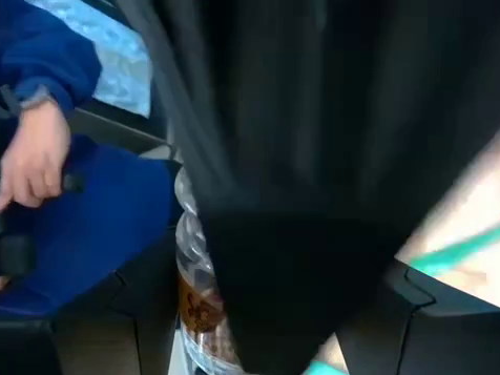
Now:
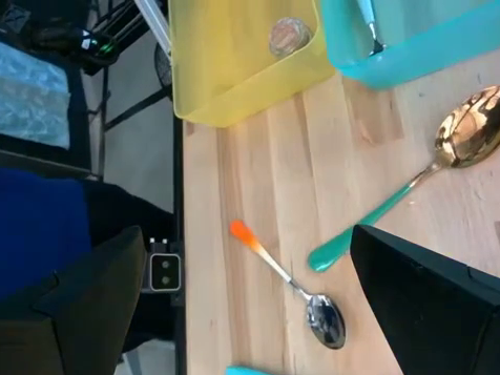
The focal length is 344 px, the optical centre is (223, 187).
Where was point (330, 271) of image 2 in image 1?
hidden
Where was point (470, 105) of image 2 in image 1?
out of view
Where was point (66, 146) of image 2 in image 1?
[146, 114]
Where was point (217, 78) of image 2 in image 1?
hidden
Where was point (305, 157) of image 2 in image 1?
hidden
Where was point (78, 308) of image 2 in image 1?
on the gripper
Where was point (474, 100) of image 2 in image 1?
out of view
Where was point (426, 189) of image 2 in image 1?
out of view
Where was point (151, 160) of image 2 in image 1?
hidden
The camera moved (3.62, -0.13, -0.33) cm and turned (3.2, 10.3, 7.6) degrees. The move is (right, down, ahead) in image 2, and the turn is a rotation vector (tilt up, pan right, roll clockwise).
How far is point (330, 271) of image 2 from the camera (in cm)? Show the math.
In image 1: hidden, so can't triangulate
Depth ≈ 31.1 cm
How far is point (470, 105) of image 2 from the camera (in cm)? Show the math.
In image 1: out of view, so can't triangulate
Depth ≈ 23.9 cm
